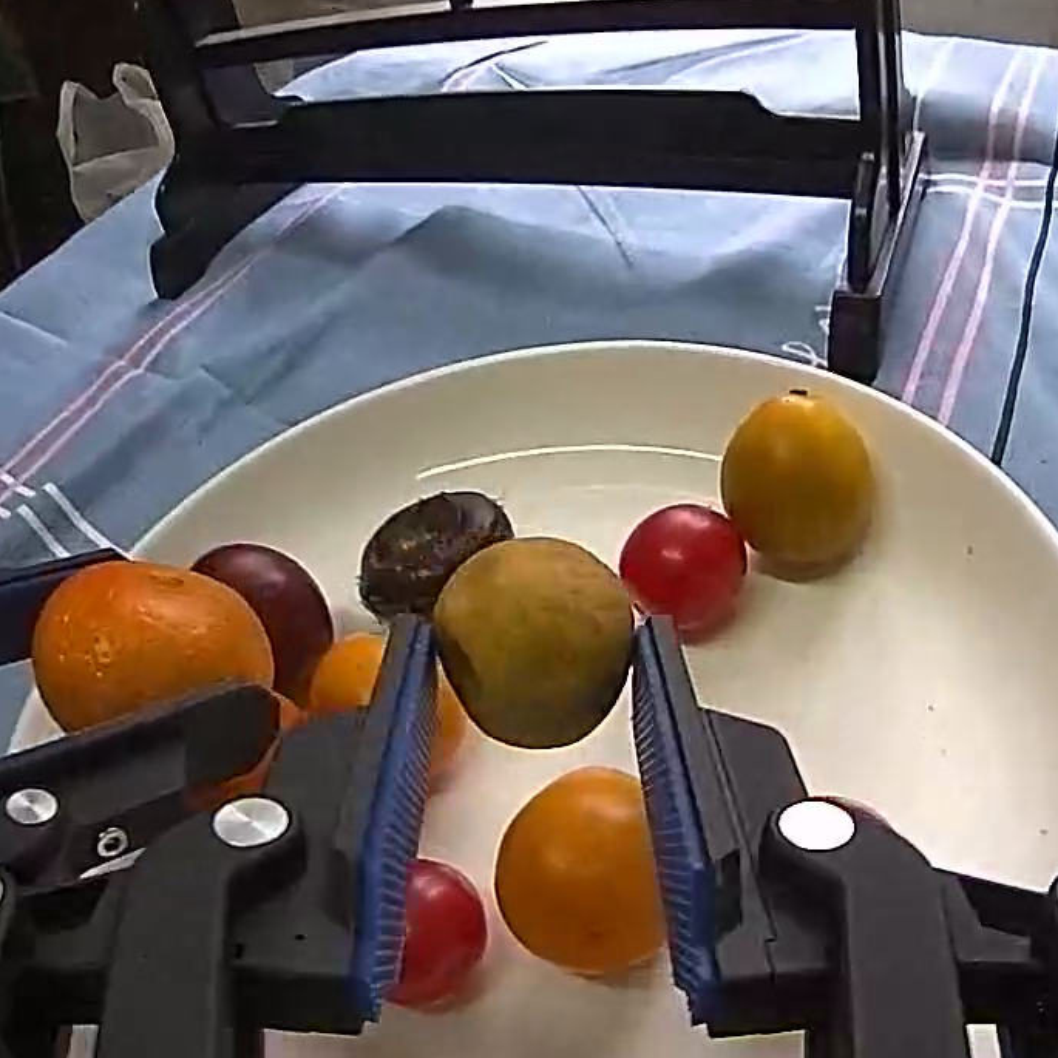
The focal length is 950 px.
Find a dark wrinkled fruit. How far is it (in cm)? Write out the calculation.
Pixel: (448, 527)
Endpoints: (365, 605), (484, 495)
Span in pixels = sqrt((484 - 365)**2 + (605 - 495)**2) = 162 px
Actual span ~ 4.3 cm
Distance from the camera = focal length * actual span / span in pixels = 950 * 4.3 / 162 = 25.2 cm
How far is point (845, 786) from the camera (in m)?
0.188
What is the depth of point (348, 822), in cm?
8.0
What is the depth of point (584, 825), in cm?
16.0
